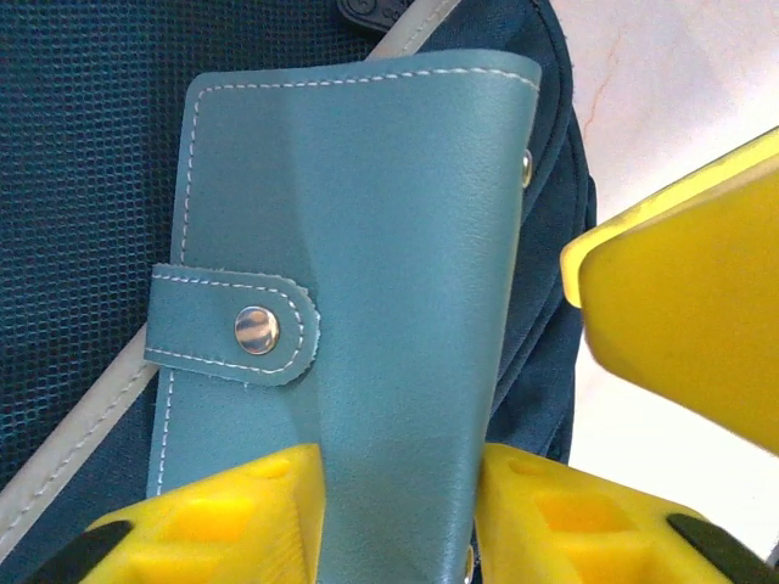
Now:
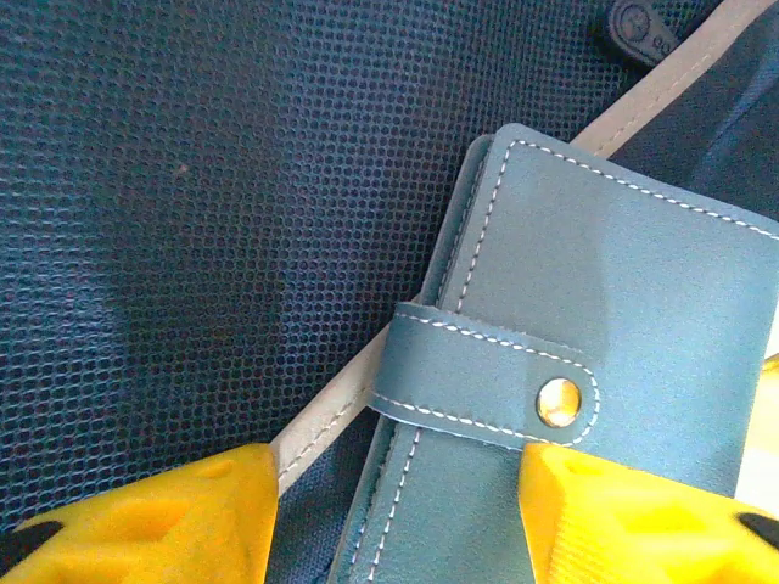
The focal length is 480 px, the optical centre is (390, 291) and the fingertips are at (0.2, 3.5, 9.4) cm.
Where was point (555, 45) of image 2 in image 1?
[295, 26]
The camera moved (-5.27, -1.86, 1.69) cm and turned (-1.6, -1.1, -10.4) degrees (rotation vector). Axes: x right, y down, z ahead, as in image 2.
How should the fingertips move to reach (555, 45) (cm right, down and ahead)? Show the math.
Same point in image 1: (295, 26)
Lens distortion: small
With the camera's turn undone = (295, 26) rotated by (1.6, 1.1, 10.4) degrees = (354, -3)
Parallax in x = 354 - 555 = -201 px
Pixels from centre = 354 - 390 = -36 px
Depth = (focal length * move right - pixels from centre * move ahead) / parallax = (480 * (-5.27) - (-36) * 1.69) / (-201) = (-2529.6 - (-60.84)) / (-201) = -2468.76 / (-201) = 12.3 cm
Right of the camera = (x - centre x) * depth / focal length = (555 - 390) * 12.3 / 480 = 4.2 cm
Down from the camera = (y - centre y) * depth / focal length = (45 - 291) * 12.3 / 480 = -6.3 cm
Offset = (right, down, depth) - fingertips = (4.2, -6.3, 12.3) - (0.2, 3.5, 9.4) = (4.0, -9.8, 2.9) cm
Between the fingers? no
